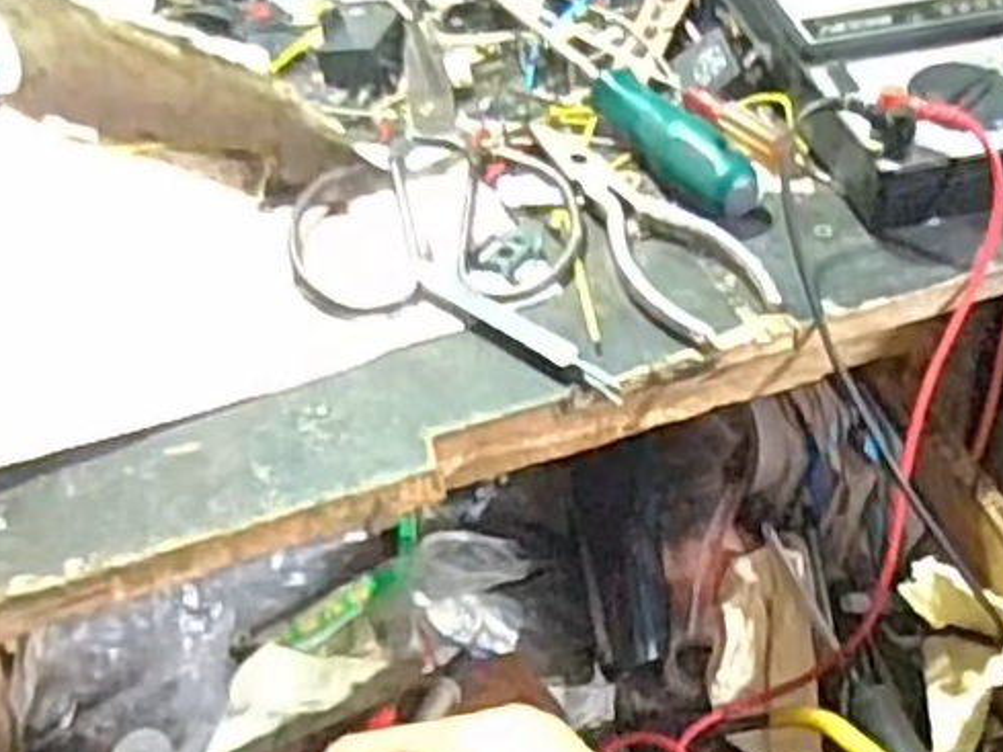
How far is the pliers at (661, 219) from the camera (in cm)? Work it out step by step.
Opposite edges: (528, 132), (783, 302)
Physical size parallel to the image plane ≈ 12.1 cm
Size in the image = sqrt((783 - 528)^2 + (302 - 132)^2) = 306 px
Focal length ≈ 1260 px
Distance = focal length * physical size / size in the image = 1260 * 12.1 / 306 = 49.8 cm
